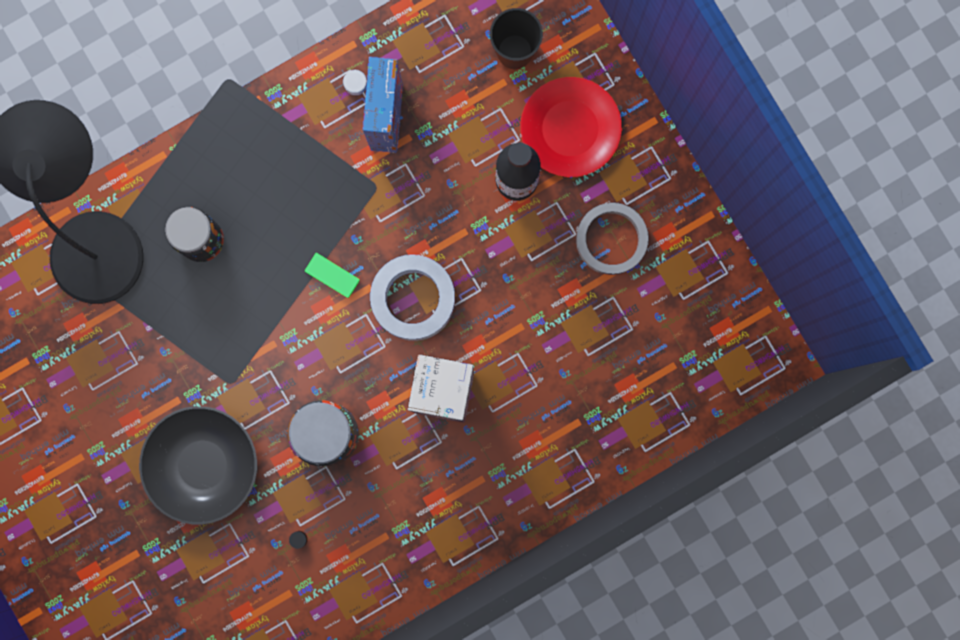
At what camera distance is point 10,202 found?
331.9 centimetres

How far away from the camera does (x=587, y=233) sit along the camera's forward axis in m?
2.601

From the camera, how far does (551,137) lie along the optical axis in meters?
2.607

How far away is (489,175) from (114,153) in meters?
0.987

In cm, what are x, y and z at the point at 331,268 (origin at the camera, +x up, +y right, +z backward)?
(7.2, -20.8, -258.2)

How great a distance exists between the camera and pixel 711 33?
2.108m

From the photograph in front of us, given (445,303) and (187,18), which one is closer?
(445,303)

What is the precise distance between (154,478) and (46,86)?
1061 millimetres

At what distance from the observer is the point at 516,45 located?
8.583ft

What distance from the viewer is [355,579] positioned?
2.567 metres

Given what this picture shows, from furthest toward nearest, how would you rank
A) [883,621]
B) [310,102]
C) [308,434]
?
[883,621]
[310,102]
[308,434]

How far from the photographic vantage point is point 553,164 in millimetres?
2595

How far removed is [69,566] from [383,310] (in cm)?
56.5

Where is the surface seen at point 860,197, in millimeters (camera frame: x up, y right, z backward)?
(220, 683, -3314)

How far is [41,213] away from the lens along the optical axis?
2287 millimetres

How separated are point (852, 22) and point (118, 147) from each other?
1343mm

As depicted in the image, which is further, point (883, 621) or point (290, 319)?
point (883, 621)
